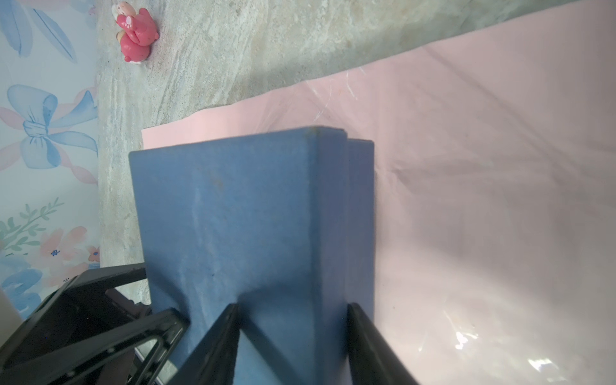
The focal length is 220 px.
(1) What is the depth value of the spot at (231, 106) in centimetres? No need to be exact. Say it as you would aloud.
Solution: twenty-one centimetres
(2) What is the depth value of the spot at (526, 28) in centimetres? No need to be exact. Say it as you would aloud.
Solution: ten centimetres
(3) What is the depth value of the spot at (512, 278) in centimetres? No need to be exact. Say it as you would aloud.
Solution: eleven centimetres
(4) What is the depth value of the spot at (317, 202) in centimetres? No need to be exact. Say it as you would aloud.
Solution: seven centimetres
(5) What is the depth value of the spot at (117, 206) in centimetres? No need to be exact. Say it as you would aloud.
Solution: thirty-nine centimetres
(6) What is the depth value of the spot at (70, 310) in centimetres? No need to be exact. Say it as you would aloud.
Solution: fifteen centimetres
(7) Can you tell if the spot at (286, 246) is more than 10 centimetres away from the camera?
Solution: nope
